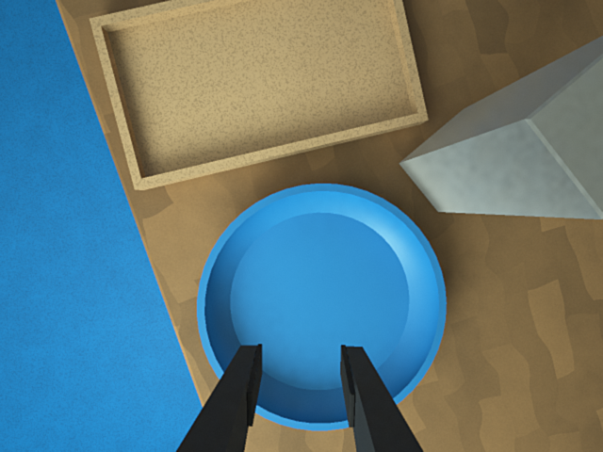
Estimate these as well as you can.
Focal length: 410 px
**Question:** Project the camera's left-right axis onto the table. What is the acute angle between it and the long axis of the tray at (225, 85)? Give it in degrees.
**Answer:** 14

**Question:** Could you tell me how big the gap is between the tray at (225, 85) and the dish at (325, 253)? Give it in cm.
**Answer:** 1.9

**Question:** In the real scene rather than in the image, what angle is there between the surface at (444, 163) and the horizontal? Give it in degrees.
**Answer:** 90

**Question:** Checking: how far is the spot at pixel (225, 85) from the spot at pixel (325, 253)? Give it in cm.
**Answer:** 10.3

